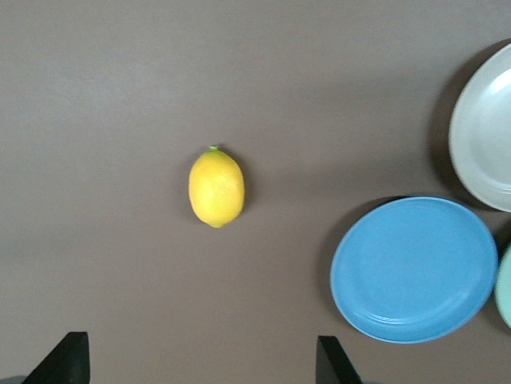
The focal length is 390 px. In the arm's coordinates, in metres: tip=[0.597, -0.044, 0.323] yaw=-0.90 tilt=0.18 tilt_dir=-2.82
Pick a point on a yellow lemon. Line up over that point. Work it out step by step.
Yellow lemon: pixel (216, 188)
Spot straight below the gripper: (233, 202)
Gap right in the picture: about -0.018 m
Gap up in the picture: about 0.016 m
Picture right, in the arm's axes = (cos(yaw), sin(yaw)) = (cos(-0.90), sin(-0.90)) = (0.622, -0.783)
Picture up, in the arm's axes = (-sin(yaw), cos(yaw)) = (0.783, 0.622)
Move = gap right * picture right + gap up * picture up = -0.018 * (0.622, -0.783) + 0.016 * (0.783, 0.622) = (0.001, 0.024) m
Goal = tip + move = (0.597, -0.044) + (0.001, 0.024) = (0.598, -0.020) m
Distance to move = sqrt(0.001^2 + 0.024^2) = 0.024 m
Lined up to begin with (within 0.02 m)? 0.024 >= 0.02, so no
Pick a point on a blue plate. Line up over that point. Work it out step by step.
Blue plate: pixel (414, 269)
Spot straight below the gripper: (233, 202)
Gap right in the picture: about 0.226 m
Gap up in the picture: about -0.101 m
Picture right, in the arm's axes = (cos(yaw), sin(yaw)) = (cos(-0.90), sin(-0.90)) = (0.622, -0.783)
Picture up, in the arm's axes = (-sin(yaw), cos(yaw)) = (0.783, 0.622)
Move = gap right * picture right + gap up * picture up = 0.226 * (0.622, -0.783) + (-0.101) * (0.783, 0.622) = (0.061, -0.240) m
Goal = tip + move = (0.597, -0.044) + (0.061, -0.240) = (0.658, -0.284) m
Distance to move = sqrt(0.061^2 + (-0.240)^2) = 0.248 m
Lined up to begin with (within 0.02 m)? 0.248 >= 0.02, so no
